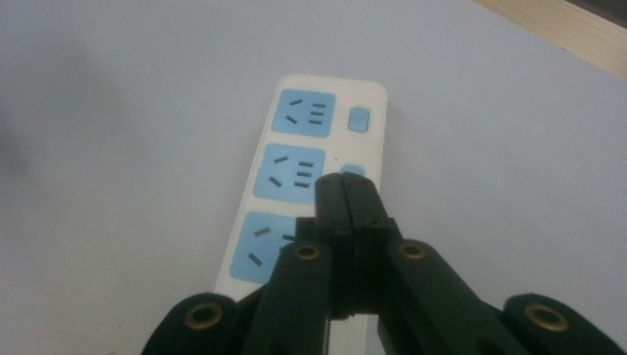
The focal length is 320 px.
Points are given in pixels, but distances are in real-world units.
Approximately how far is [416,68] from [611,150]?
140mm

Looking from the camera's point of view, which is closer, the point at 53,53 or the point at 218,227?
the point at 218,227

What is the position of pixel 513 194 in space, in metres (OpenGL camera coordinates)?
(0.124, -0.011, -0.198)

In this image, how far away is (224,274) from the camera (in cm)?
15.0

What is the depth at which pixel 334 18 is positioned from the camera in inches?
11.02

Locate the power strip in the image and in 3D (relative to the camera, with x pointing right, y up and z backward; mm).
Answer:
(330, 83), at (11, 60, -205)

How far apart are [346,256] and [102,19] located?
0.329 m

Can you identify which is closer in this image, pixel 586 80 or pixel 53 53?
pixel 586 80

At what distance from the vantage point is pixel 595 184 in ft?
0.656

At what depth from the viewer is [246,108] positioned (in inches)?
9.24

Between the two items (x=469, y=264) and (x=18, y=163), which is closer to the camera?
(x=469, y=264)

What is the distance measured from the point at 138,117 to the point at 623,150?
33.4 centimetres

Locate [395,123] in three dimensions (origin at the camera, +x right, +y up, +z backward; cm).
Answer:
(5.8, 3.8, -22.5)

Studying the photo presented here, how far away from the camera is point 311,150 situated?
18.1 cm

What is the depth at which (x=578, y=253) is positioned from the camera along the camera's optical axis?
0.591 feet

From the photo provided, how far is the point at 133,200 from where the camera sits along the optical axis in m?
0.202

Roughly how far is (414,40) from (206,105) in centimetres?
17.5

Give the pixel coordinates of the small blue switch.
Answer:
(352, 169)

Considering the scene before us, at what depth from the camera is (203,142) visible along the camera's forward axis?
222mm
